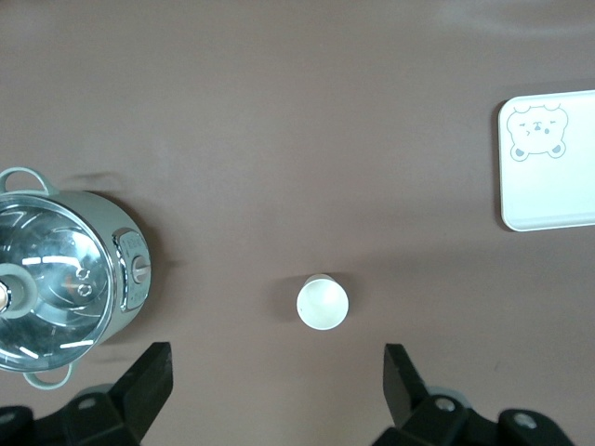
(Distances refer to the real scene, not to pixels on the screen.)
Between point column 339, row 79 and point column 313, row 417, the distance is 0.584 metres.
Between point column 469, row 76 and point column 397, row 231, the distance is 0.281 metres.
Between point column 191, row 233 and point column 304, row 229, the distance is 0.189 metres.
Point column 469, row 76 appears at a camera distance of 0.588 metres.
